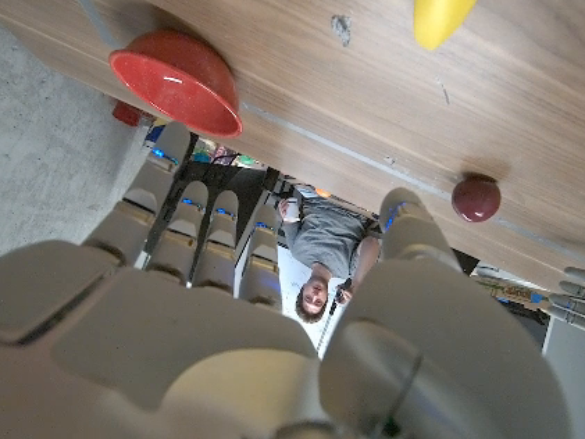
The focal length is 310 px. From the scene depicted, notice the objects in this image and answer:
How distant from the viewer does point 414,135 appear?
360 millimetres

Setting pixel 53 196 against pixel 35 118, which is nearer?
pixel 35 118

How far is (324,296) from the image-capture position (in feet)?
6.020

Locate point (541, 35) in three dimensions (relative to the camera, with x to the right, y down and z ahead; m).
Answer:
(0.151, -0.104, 0.199)

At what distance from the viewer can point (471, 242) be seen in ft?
2.221

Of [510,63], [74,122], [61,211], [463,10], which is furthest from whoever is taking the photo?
[61,211]

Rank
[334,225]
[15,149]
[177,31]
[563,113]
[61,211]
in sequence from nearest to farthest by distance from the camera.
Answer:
[563,113] → [177,31] → [15,149] → [61,211] → [334,225]

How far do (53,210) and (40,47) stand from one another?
0.478 metres

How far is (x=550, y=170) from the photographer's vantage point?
33.1 centimetres

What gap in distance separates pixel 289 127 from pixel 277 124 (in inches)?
0.84

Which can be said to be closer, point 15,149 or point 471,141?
point 471,141

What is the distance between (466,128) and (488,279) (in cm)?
206.4

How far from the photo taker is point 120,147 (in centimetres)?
113.4

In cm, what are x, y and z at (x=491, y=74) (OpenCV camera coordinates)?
(14.8, -10.0, 24.1)

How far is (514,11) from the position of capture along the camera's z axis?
191 millimetres

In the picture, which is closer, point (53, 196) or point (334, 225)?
point (53, 196)

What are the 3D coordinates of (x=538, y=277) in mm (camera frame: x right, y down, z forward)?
(564, 123, 752)

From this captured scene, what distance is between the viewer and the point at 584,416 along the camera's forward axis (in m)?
1.698

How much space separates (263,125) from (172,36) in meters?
0.198

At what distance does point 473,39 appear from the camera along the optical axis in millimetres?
217

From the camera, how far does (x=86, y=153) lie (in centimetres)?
90.5

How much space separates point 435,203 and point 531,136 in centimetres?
25.4

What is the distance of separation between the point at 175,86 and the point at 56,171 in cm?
61.0
